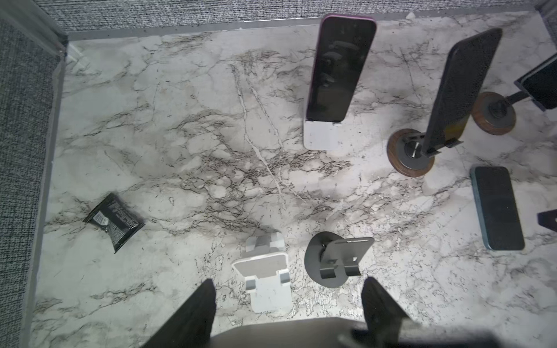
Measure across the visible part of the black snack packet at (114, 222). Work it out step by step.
Actual span ≈ 7.4 cm
Edges: (97, 205), (129, 237)
Span in pixels = sqrt((129 - 97)^2 + (237 - 205)^2) = 45 px
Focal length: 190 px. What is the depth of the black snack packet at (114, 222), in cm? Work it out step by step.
Distance = focal length * actual span / span in pixels = 190 * 7.4 / 45 = 31.2 cm
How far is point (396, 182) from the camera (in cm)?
37.4
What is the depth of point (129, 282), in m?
0.316
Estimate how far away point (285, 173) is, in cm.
36.8
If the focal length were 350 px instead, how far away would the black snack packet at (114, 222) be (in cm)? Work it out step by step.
Distance = focal length * actual span / span in pixels = 350 * 7.4 / 45 = 57.6 cm
